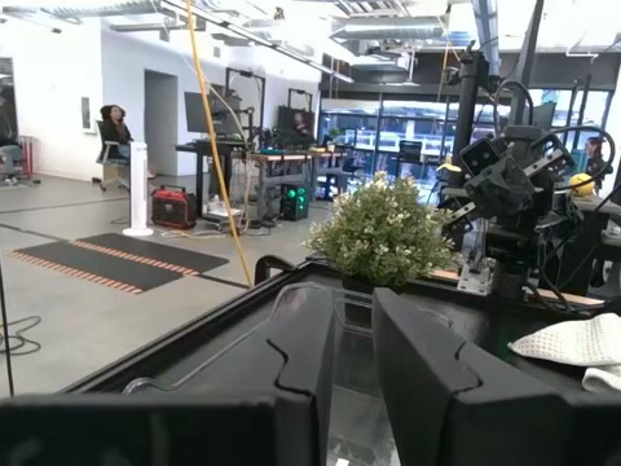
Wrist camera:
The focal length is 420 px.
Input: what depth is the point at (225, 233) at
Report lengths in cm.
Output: 423.5 cm
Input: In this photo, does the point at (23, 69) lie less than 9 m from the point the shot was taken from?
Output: yes
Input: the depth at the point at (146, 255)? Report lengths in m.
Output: 3.415 m
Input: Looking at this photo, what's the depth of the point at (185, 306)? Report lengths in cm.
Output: 259.0 cm
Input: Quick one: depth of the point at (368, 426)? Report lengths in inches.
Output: 14.8 in
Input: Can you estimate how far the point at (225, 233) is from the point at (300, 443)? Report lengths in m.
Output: 4.274 m
